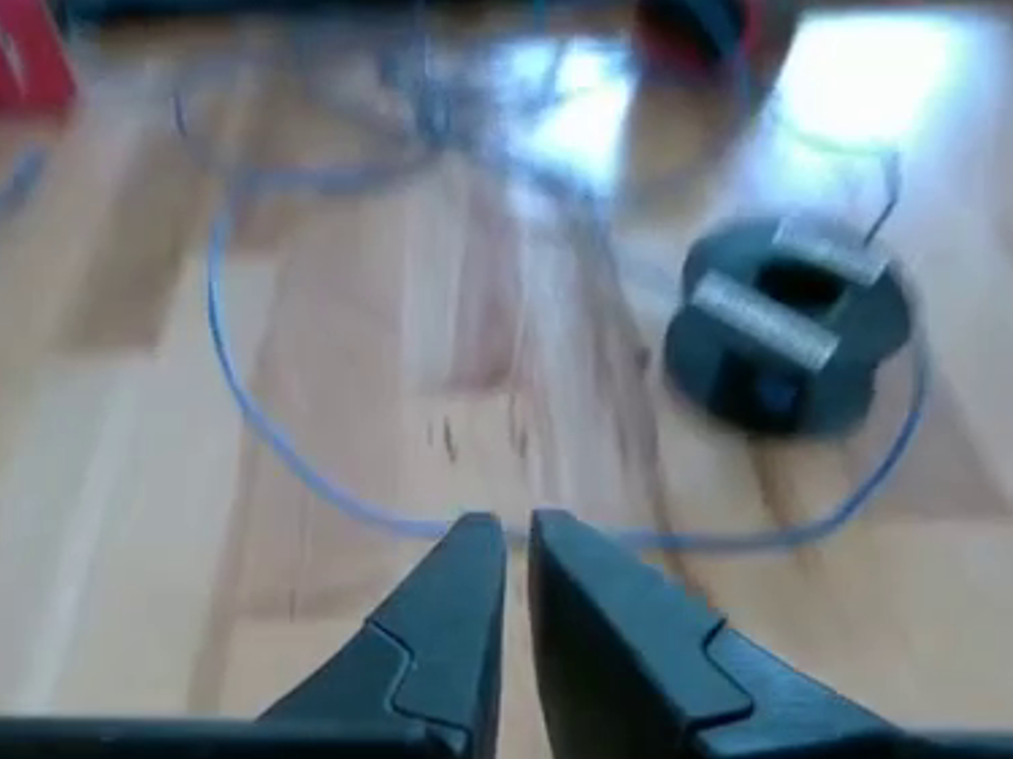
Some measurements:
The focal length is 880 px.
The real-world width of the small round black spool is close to 0.06 meters.
